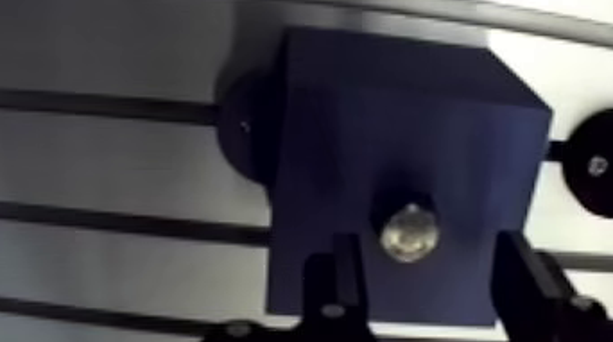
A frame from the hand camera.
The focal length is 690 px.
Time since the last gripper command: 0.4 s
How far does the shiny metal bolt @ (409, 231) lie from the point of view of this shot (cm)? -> 18.5 cm
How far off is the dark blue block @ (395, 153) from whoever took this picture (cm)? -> 18.5 cm
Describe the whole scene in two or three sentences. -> A dark blue block with a shiny, rounded piece sticking out of it sits in front of a grey surface crossed by dark parallel strips or grooves. Round dark parts can be seen on either side of the block. Two black gripper fingers reach in from the bottom of the view.
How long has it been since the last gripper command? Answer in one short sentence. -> It has been 0.4 seconds since the last gripper command.
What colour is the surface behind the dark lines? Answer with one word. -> Grey
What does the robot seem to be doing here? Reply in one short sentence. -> The gripper seems to be reaching toward a shiny, rounded piece on the block.
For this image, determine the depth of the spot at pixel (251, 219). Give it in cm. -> 27.4 cm
